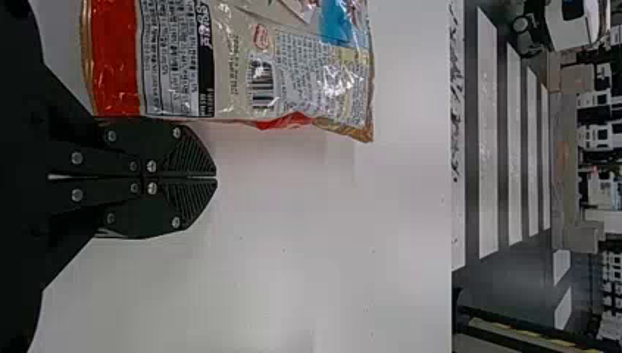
I need the actual distance from the spot at (544, 93) to the spot at (471, 256), not the on-screen one. Measure in feet.
=> About 12.7 feet.
How far is the spot at (572, 303) from me, looking through this camera, in feet?
=> About 21.8 feet.
What depth would a depth sensor at the camera report for the spot at (471, 256), in feet?
=> About 8.5 feet.
